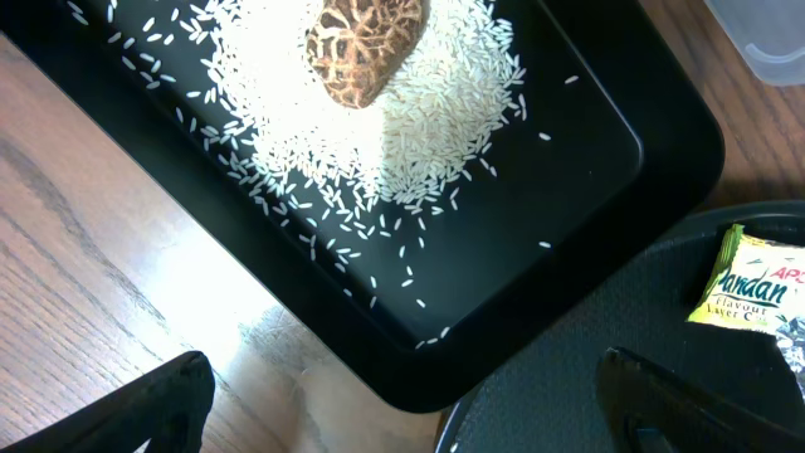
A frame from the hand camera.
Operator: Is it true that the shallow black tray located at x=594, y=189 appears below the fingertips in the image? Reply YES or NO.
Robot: NO.
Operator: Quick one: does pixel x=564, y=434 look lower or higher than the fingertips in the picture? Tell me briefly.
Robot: In the picture, pixel x=564, y=434 appears lower than the fingertips.
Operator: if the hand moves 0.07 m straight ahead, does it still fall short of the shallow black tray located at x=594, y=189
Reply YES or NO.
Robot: YES
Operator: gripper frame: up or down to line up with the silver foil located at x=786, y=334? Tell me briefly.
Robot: You'd move down.
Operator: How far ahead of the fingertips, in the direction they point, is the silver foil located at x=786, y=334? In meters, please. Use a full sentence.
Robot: The approach-axis offset between the TCP and the silver foil located at x=786, y=334 is 0.106 m.
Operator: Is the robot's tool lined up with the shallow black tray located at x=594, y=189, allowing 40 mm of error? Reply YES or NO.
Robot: NO
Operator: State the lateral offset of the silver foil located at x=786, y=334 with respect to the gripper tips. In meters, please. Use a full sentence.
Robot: The TCP must translate sideways to align with the silver foil located at x=786, y=334, by 0.213 m to the right.
